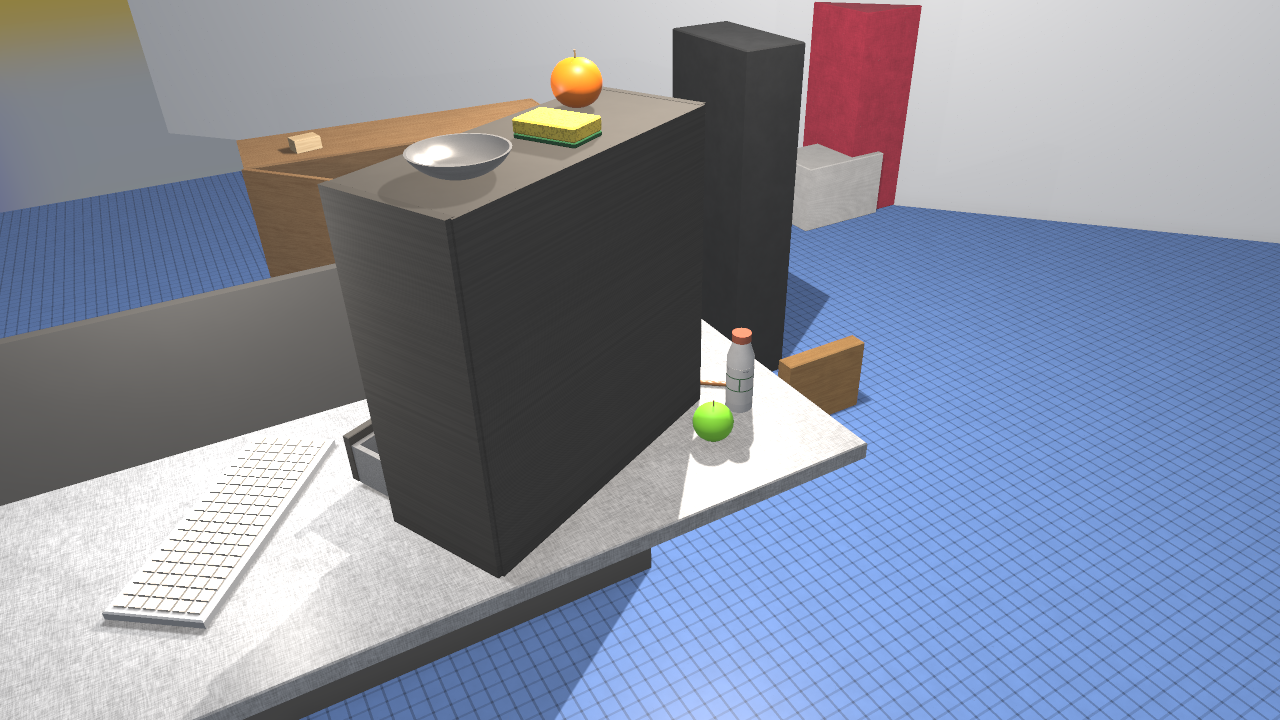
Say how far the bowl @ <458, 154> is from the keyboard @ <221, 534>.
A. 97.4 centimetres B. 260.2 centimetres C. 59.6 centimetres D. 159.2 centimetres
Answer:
C
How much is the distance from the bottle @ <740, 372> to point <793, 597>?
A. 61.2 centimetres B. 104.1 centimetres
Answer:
B
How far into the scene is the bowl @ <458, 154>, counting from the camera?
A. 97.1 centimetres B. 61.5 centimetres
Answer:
A
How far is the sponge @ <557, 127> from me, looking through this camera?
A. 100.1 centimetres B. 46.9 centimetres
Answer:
A
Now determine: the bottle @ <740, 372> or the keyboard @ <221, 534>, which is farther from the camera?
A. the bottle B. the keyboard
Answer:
A
